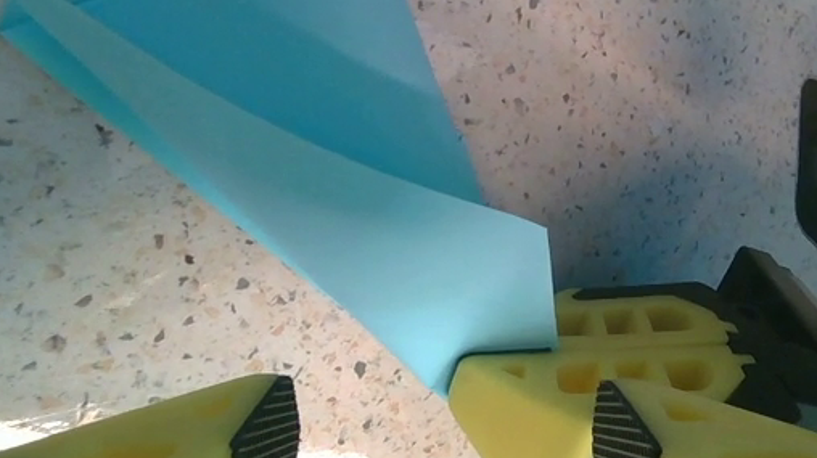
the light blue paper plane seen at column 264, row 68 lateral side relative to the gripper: Left
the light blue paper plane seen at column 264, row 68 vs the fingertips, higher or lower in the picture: Higher
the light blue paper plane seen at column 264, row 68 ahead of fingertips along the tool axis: 6 centimetres
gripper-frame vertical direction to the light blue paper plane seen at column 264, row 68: Up
